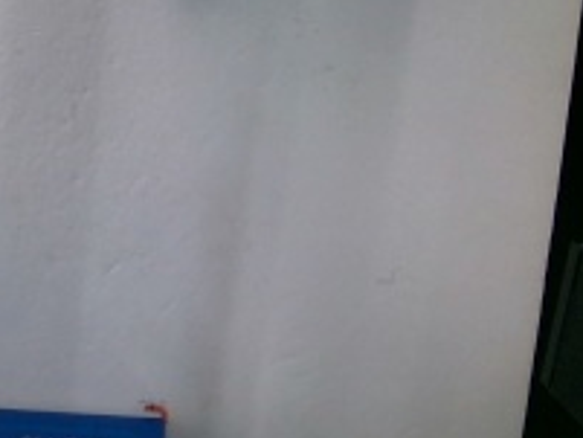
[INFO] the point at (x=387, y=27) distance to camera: 23.5 cm
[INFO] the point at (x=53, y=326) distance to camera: 22.9 cm
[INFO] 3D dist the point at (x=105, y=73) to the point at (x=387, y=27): 10.2 cm
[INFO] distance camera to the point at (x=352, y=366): 24.8 cm
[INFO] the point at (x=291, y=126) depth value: 23.4 cm
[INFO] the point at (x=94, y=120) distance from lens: 22.3 cm
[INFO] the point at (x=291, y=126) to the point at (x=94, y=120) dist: 7.2 cm
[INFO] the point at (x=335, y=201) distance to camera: 24.0 cm
